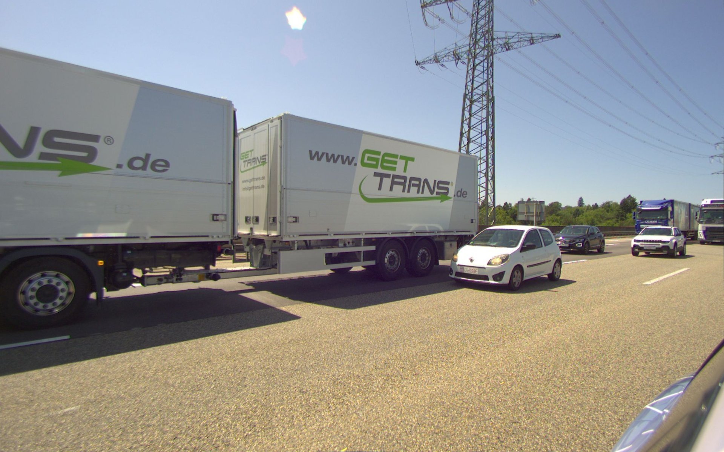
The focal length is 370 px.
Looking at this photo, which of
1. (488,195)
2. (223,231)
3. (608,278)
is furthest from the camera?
(488,195)

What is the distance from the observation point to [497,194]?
73.2 meters

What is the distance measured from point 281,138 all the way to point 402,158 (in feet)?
11.9

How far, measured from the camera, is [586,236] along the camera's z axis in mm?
19406

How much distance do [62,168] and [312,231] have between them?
430 cm

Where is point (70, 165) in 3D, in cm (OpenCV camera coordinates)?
(-406, -77, 530)

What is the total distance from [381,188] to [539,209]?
29926mm

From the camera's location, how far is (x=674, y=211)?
3294 cm

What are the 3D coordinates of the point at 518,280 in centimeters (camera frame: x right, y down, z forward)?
(371, 131, 860)

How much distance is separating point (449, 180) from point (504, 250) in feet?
10.5

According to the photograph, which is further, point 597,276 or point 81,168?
point 597,276

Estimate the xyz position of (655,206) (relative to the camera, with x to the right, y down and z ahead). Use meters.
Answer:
(26.91, -1.35, 33.73)

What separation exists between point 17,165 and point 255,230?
4236 millimetres

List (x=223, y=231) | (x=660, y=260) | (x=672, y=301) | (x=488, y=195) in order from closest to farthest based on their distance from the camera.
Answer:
(x=223, y=231) → (x=672, y=301) → (x=660, y=260) → (x=488, y=195)

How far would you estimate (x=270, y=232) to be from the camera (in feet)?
26.0

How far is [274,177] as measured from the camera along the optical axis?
780 cm

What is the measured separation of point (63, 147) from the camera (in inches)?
206

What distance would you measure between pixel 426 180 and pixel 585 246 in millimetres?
13596

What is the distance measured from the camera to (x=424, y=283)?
9329 mm

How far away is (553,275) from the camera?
33.0 ft

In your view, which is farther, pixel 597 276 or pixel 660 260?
pixel 660 260

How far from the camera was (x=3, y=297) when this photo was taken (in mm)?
5096

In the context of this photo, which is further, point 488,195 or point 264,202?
point 488,195
